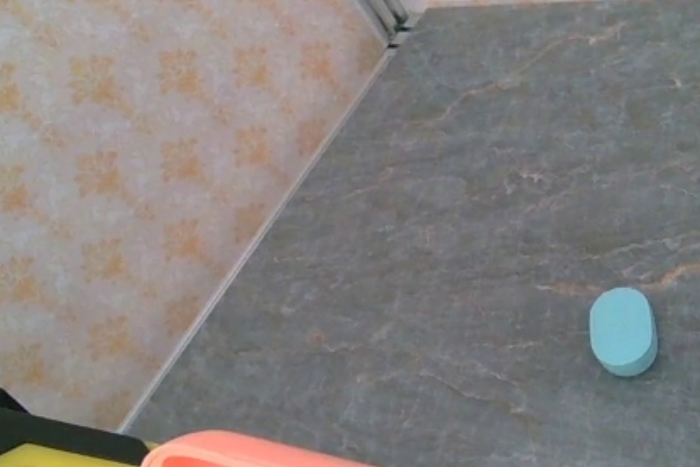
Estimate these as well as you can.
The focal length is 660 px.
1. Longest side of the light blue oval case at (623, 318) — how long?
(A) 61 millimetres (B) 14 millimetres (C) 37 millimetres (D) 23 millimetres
(A)
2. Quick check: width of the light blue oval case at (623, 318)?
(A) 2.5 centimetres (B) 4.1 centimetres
(B)
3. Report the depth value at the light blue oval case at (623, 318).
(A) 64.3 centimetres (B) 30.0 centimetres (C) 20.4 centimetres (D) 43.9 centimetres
(D)
